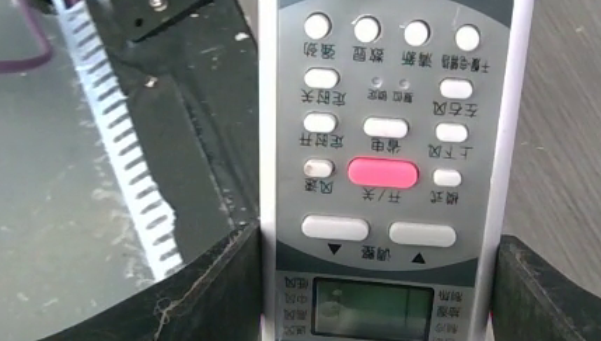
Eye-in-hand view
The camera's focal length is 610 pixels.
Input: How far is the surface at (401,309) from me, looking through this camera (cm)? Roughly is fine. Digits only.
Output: 13
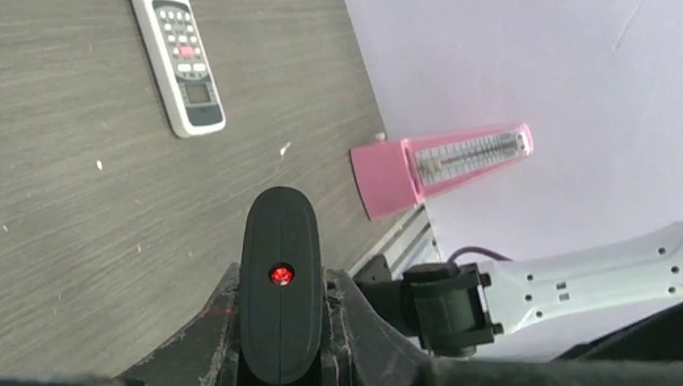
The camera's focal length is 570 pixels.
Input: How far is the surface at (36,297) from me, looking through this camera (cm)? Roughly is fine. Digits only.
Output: 30
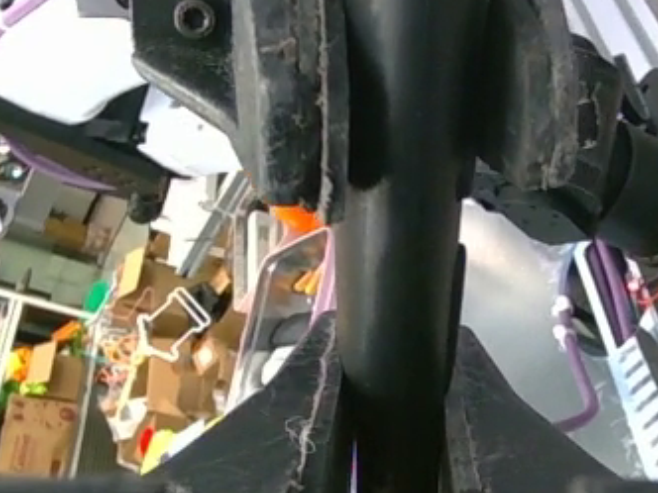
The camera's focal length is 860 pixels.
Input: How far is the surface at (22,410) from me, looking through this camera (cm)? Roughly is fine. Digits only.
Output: 388
